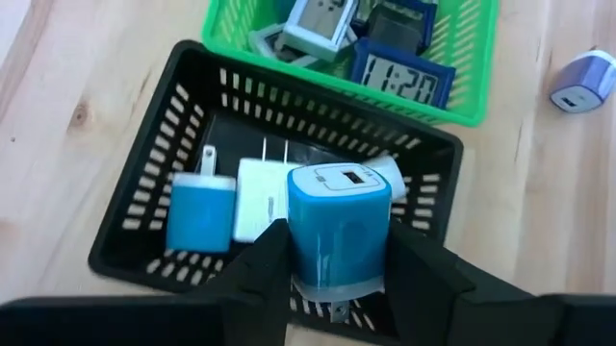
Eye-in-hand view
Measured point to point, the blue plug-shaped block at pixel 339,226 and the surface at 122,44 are 190 mm apart.
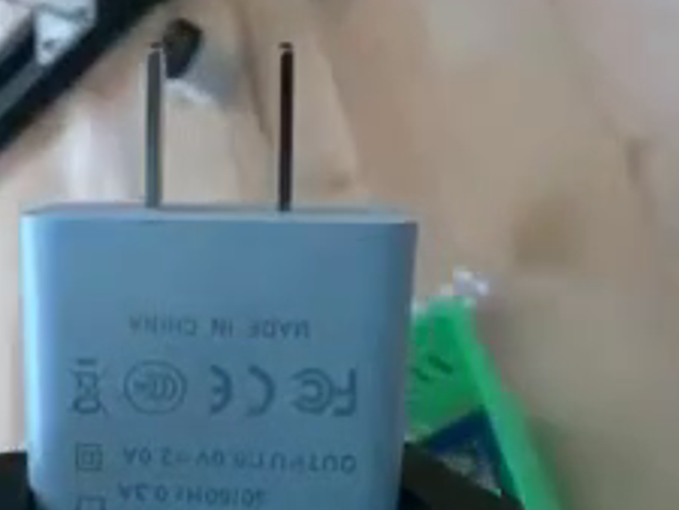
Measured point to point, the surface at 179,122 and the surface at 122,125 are 50 mm apart.
